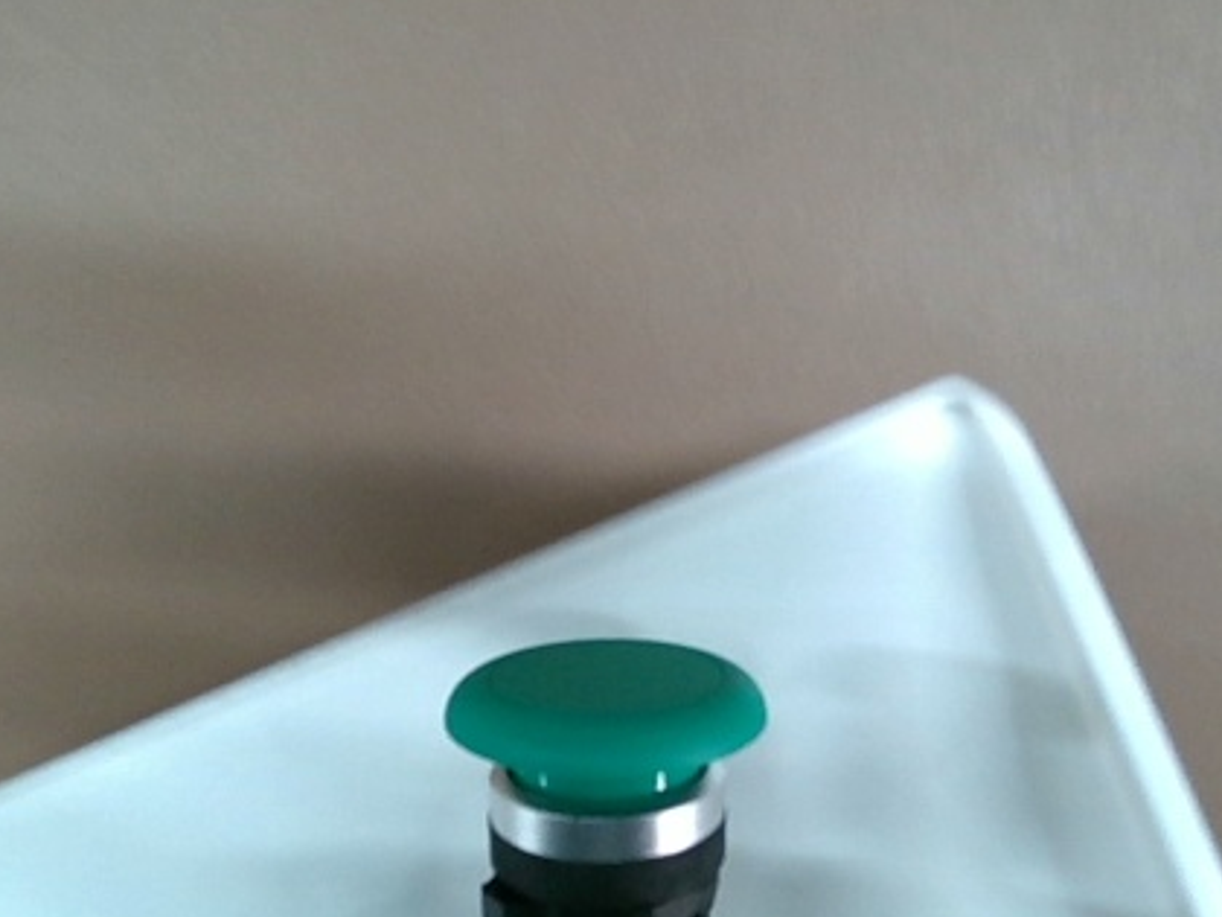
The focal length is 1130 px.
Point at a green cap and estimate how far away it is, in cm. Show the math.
Location: (600, 723)
Edge pixels: (446, 727), (763, 727)
Size in the image = 763 − 446 = 317 px
Real size ≈ 3.9 cm
Depth = focal length × real size ÷ size in the image = 1130 × 3.9 ÷ 317 = 13.9 cm
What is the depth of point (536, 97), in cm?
25.4
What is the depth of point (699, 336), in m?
0.260
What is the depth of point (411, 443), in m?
0.277
